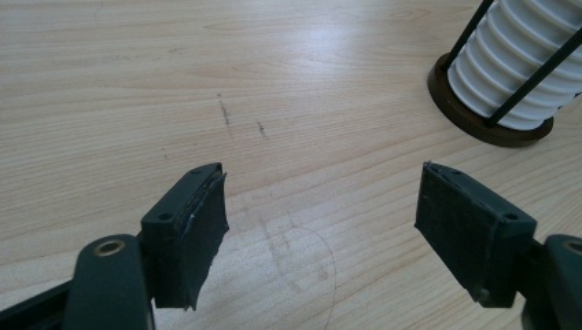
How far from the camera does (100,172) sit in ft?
0.550

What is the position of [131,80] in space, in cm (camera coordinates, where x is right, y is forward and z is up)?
(-11.3, 20.8, 6.0)

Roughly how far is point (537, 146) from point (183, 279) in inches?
11.45

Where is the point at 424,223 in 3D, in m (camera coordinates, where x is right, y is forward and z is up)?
(0.044, 0.098, -0.019)

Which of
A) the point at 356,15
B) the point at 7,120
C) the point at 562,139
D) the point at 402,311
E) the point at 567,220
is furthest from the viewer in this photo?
the point at 356,15

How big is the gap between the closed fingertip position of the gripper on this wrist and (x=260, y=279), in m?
0.068

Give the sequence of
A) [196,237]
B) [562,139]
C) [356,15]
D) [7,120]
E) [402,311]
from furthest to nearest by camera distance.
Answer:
[356,15] > [562,139] > [7,120] > [402,311] > [196,237]

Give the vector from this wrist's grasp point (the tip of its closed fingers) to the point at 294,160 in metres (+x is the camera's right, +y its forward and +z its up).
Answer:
(-0.008, 0.081, 0.011)

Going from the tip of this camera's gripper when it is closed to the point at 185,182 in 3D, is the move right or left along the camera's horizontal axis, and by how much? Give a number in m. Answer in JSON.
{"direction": "left", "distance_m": 0.040}

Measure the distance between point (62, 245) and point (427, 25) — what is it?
368 millimetres

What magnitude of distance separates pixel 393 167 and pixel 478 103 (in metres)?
0.094

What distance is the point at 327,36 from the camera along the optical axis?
10.93 inches

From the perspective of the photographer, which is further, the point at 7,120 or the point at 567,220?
the point at 567,220

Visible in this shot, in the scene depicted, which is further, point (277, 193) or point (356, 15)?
point (356, 15)

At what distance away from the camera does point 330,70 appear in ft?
0.823

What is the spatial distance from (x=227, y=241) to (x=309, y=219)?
0.158ft

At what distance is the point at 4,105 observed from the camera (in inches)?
7.09

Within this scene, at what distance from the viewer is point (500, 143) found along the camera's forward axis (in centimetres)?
23.4

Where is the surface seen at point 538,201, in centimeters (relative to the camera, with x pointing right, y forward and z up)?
(17.7, 21.2, -2.6)

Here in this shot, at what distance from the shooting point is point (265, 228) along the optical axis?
6.55 inches

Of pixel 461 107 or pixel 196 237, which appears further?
pixel 461 107

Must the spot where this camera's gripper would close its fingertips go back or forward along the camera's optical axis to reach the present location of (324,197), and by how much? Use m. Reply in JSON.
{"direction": "forward", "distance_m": 0.070}

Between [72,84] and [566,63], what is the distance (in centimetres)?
32.5

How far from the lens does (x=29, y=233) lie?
14.4 cm

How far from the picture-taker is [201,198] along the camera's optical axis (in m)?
0.080

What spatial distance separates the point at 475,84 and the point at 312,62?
12.9cm

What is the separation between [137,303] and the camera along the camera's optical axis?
0.050 meters
